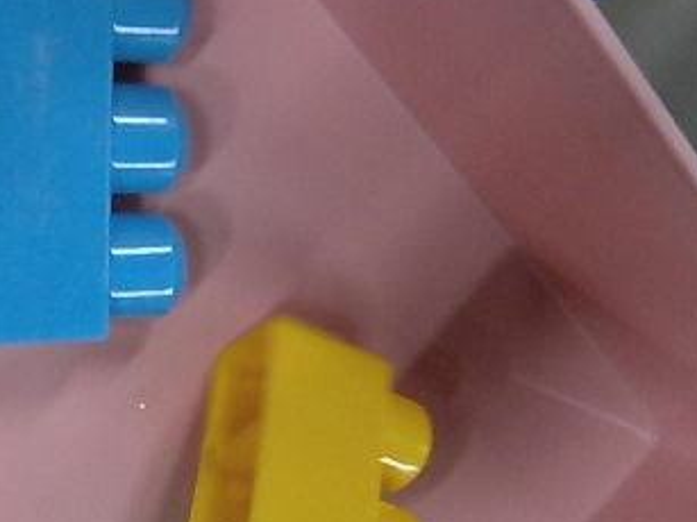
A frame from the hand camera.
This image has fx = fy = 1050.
Query: So how far away from us is point (555, 509) in this picture, in inches? Number only.
Result: 13.9
Query: So how far away from us is point (666, 182) in this picture, in inches? Number only.
Result: 9.3
Query: So how far away from us is point (664, 194) in this picture, in inches? Number only.
Result: 9.5
